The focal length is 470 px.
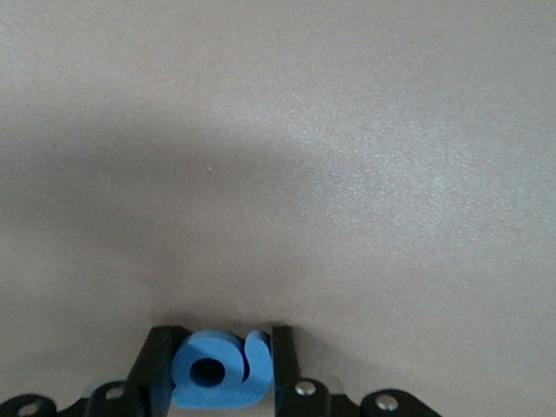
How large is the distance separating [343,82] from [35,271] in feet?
0.399

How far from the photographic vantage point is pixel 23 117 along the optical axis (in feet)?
0.491

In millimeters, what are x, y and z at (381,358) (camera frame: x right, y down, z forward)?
(35, 51, 163)

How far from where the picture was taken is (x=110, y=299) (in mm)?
156

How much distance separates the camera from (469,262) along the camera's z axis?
0.531ft

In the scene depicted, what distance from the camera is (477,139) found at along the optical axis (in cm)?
15.9

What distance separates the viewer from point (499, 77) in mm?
158

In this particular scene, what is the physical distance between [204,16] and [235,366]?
11.4 centimetres

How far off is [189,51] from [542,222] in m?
0.132

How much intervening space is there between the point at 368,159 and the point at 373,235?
0.026 meters

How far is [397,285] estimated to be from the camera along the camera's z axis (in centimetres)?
16.1

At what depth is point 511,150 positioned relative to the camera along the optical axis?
16.0 centimetres

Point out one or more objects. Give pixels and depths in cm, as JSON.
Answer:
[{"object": "blue letter", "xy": [220, 369], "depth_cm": 15.1}]

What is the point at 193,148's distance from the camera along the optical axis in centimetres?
15.4

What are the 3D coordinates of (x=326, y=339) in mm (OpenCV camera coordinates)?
(16, 44, 161)
